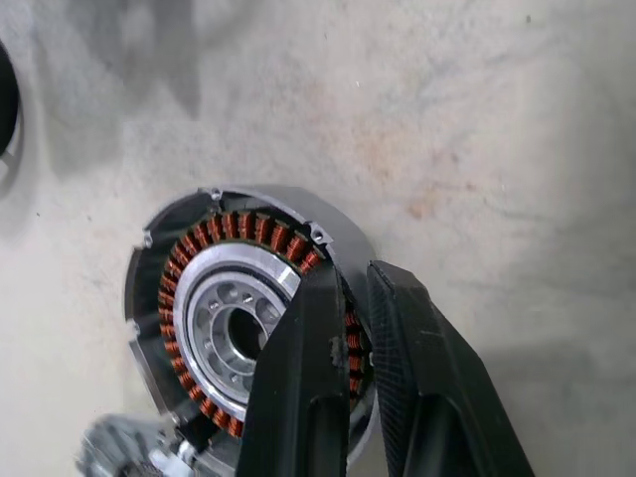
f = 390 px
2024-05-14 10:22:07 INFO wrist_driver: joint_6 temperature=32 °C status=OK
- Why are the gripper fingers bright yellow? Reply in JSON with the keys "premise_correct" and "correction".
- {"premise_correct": false, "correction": "The gripper fingers are black, not bright yellow."}
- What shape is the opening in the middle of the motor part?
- Round, like a circle
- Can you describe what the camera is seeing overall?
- Two dark gripper fingers reach in from the bottom of the view, over an open motor part with a ring of copper windings and a metal hub. It rests on a pale, scuffed surface with some brownish stains. Part of a dark object shows at the left edge.
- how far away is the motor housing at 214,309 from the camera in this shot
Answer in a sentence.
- From the look of it, the motor housing at 214,309 is 0.126 meters from the camera.
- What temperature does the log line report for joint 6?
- The log reports a joint 6 temperature of 32 °C.
